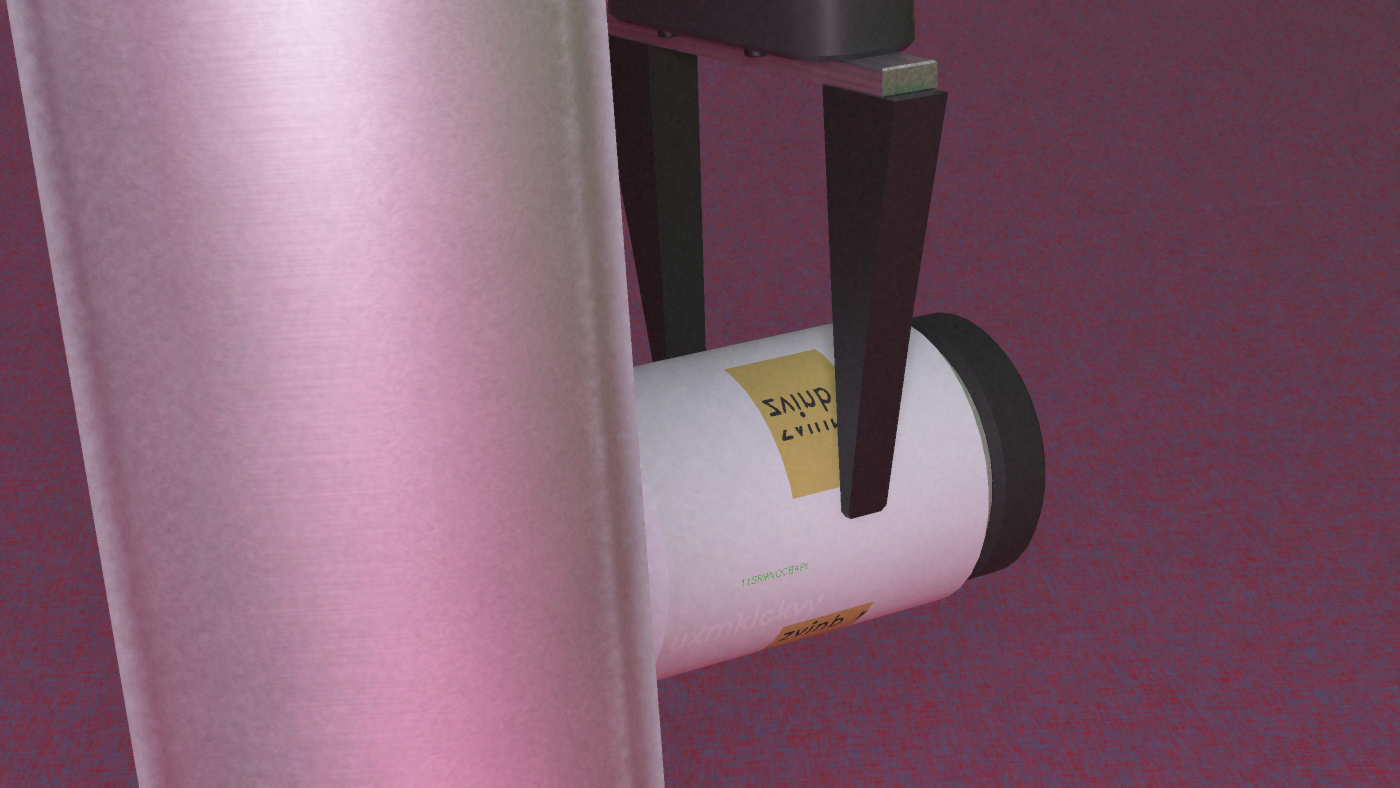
<question>which one closer to camera, the jar @ (778, 498) or point (204, 94)?
(A) point (204, 94)
(B) the jar @ (778, 498)</question>
<answer>A</answer>
<question>Depth to point (578, 695), please.
(A) 0.623 m
(B) 0.283 m
(C) 3.007 m
(D) 1.368 m</question>
<answer>B</answer>
<question>Work out whether point (82, 178) or point (642, 347) is the more distant one.
(A) point (642, 347)
(B) point (82, 178)</question>
<answer>A</answer>
<question>I'd like the distance from the camera to point (453, 341).
(A) 0.260 m
(B) 0.130 m
(C) 0.184 m
(D) 0.092 m</question>
<answer>A</answer>
<question>distance from the jar @ (778, 498) to point (453, 341)?
(A) 0.531 m
(B) 0.227 m
(C) 0.149 m
(D) 0.347 m</question>
<answer>D</answer>
<question>For point (1294, 381) and point (456, 586), which is farther from the camera?
(A) point (1294, 381)
(B) point (456, 586)</question>
<answer>A</answer>
